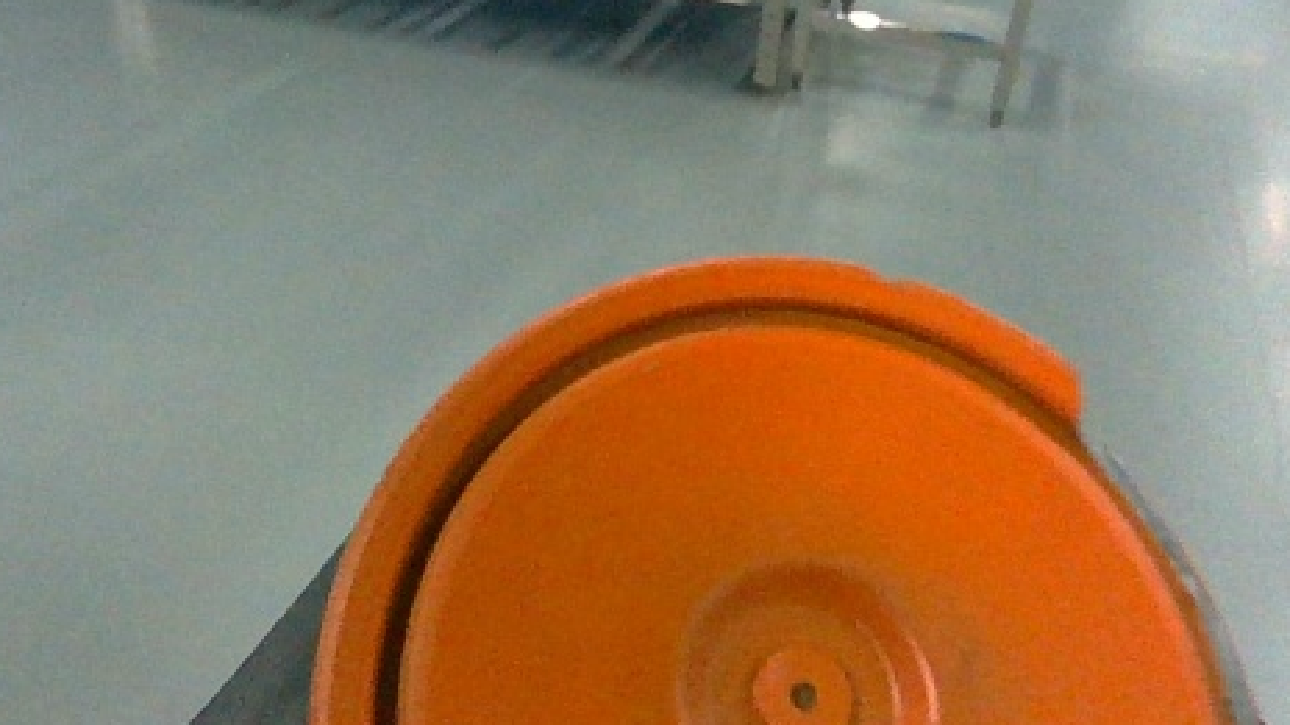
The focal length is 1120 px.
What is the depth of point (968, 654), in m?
0.071
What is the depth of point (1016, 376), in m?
0.070
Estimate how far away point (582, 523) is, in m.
0.072
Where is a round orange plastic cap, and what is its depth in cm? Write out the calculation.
Location: (793, 609)
Edges: (340, 566), (1188, 566)
Apparent size = 1188 − 340 = 848 px
Actual size ≈ 5.4 cm
Depth = focal length × actual size / apparent size = 1120 × 5.4 / 848 = 7.1 cm
